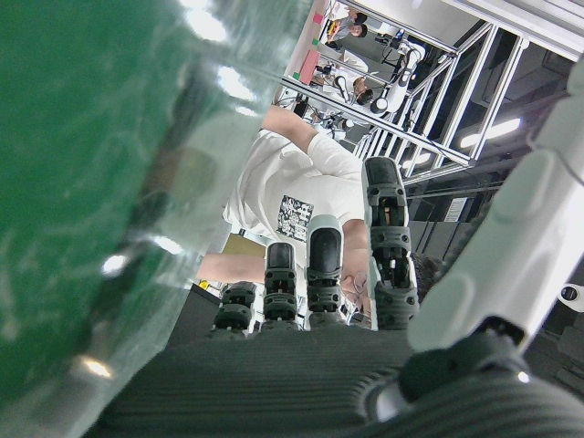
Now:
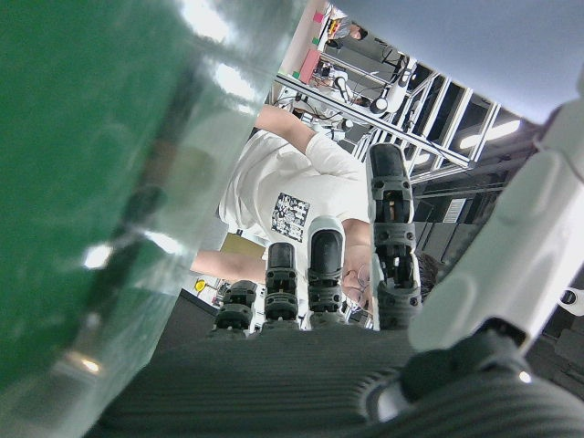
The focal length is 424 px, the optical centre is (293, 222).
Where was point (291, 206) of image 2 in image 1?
[295, 208]
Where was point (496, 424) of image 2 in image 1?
on the gripper
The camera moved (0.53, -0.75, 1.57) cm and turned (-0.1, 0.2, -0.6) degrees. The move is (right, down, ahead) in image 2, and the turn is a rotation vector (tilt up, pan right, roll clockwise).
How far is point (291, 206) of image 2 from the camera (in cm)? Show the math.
Same point in image 1: (295, 208)
Lens distortion: small
Corrected for the turn = (295, 208) rotated by (0.1, -0.2, 0.6) degrees = (294, 207)
Parallax in x = 294 − 291 = 3 px, too small to triangulate
Depth ≈ 135.5 cm
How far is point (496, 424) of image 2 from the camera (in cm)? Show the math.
Same point in image 1: it moves with the camera, so can't triangulate
Depth ≈ 7.9 cm
